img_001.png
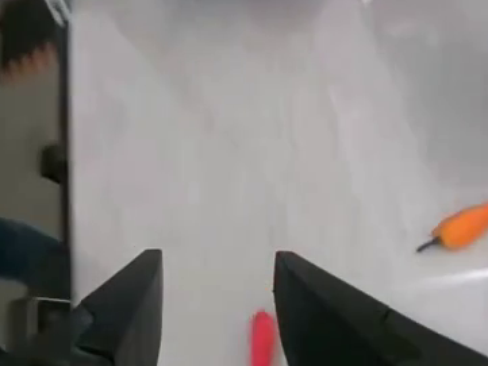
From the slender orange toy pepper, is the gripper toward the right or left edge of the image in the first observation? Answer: left
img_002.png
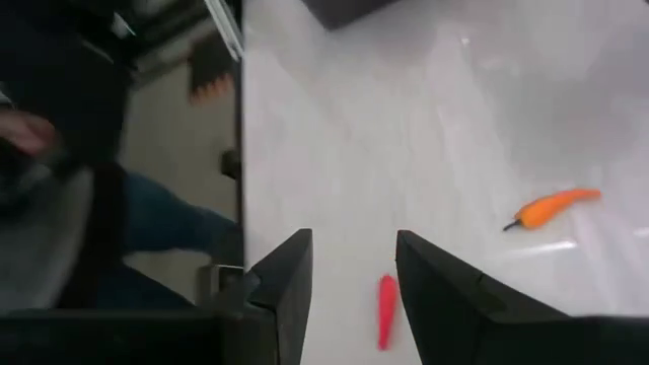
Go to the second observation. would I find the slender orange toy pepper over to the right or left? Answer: right
